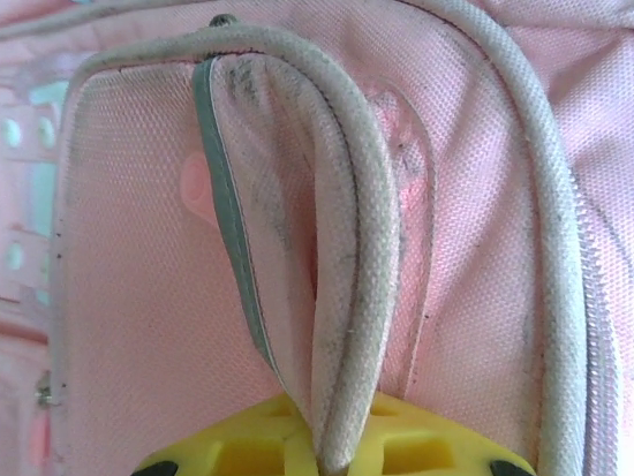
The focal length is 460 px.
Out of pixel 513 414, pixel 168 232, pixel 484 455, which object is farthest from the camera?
pixel 168 232

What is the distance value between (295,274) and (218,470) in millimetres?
38

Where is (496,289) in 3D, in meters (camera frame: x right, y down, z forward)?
(0.037, 0.011, 0.094)

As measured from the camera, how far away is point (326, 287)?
3.02 inches

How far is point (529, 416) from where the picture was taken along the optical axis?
0.091 metres

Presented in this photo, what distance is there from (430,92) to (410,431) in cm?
7.0

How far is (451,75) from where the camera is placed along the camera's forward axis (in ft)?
0.332

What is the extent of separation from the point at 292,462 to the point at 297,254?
0.130ft

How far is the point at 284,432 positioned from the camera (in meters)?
0.072

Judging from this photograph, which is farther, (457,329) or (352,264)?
(457,329)

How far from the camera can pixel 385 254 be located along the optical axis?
0.074m

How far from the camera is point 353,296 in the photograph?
74 mm

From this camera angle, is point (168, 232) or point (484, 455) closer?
point (484, 455)

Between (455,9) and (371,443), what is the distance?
0.300ft

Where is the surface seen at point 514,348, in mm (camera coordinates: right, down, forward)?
(40, 23, 93)

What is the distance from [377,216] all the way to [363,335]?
19 millimetres

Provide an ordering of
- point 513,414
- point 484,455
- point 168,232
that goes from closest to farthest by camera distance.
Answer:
point 484,455 < point 513,414 < point 168,232

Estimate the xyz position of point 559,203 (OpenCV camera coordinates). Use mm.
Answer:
(49, -7, 92)

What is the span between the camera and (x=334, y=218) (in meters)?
0.078

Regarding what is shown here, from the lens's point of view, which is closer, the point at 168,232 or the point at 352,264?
the point at 352,264

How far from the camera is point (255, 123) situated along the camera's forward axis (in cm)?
9.7

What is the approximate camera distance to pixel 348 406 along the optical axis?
0.070m
